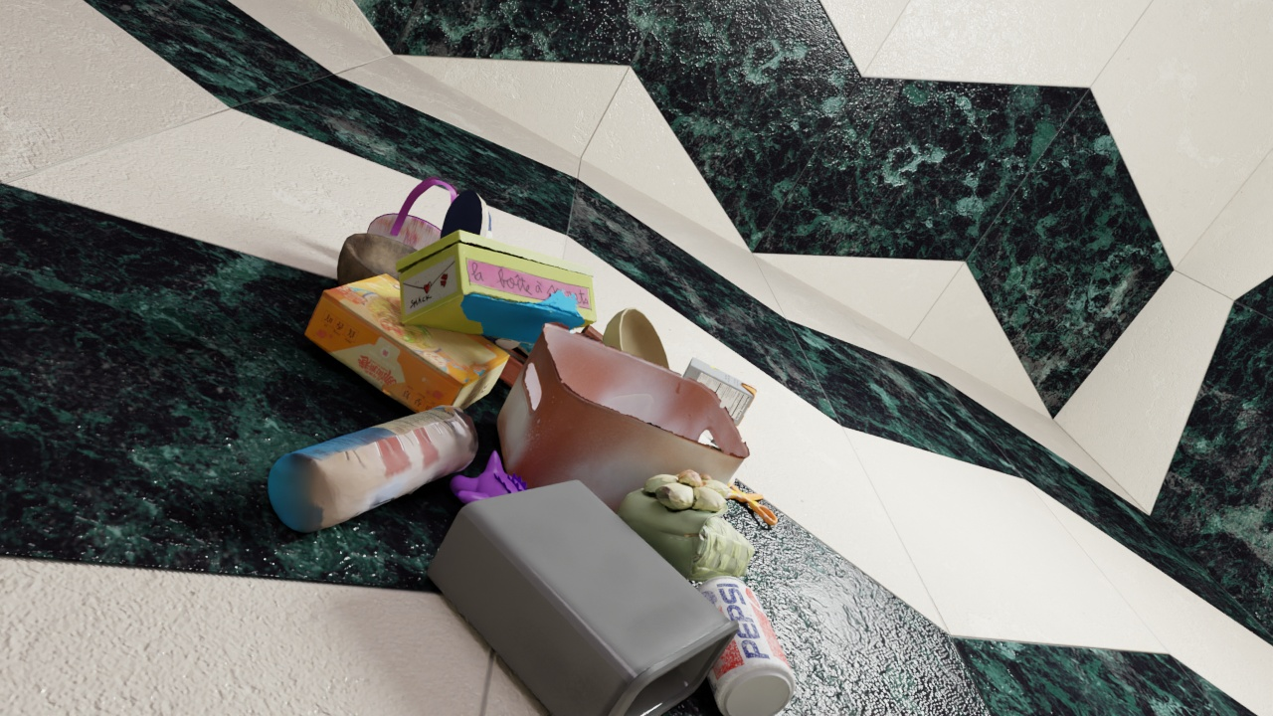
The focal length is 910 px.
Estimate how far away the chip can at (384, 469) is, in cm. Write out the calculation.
Edges: (271, 503), (477, 435)
Real size parallel to the image plane: about 20.9 cm
Apparent size = sqrt((477 - 271)^2 + (503 - 435)^2) = 217 px
Distance from the camera = focal length * real size / apparent size = 910 * 20.9 / 217 = 87.6 cm
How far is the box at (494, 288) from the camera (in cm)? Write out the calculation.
Edges: (395, 269), (595, 304)
Real size parallel to the image plane: about 24.4 cm
Apparent size = sqrt((595 - 395)^2 + (304 - 269)^2) = 203 px
Distance from the camera = focal length * real size / apparent size = 910 * 24.4 / 203 = 109.4 cm
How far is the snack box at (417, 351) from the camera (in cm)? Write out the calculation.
Edges: (323, 291), (484, 397)
Real size parallel to the image plane: about 23.1 cm
Apparent size = sqrt((484 - 323)^2 + (397 - 291)^2) = 193 px
Distance from the camera = focal length * real size / apparent size = 910 * 23.1 / 193 = 108.9 cm
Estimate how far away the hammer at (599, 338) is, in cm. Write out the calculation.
Edges: (586, 327), (718, 446)
Real size parallel to the image plane: about 26.9 cm
Apparent size = sqrt((718 - 586)^2 + (446 - 327)^2) = 178 px
Distance from the camera = focal length * real size / apparent size = 910 * 26.9 / 178 = 137.5 cm
